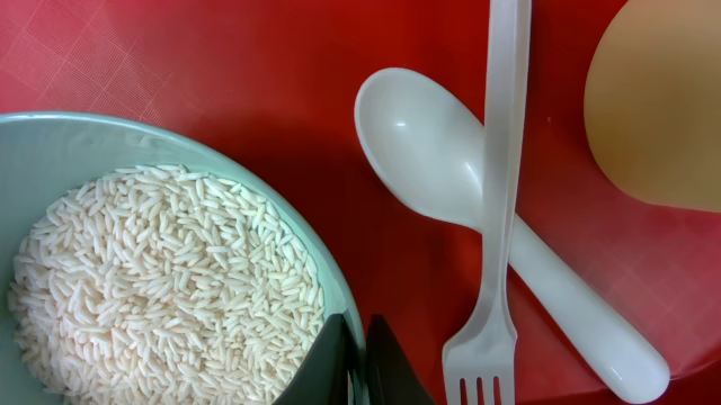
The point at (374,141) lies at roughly 10.3 cm from the camera.
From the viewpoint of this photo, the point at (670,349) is 14.2 cm away.
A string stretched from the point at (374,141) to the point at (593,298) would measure 9.4 cm.
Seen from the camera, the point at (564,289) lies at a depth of 12.1 cm.
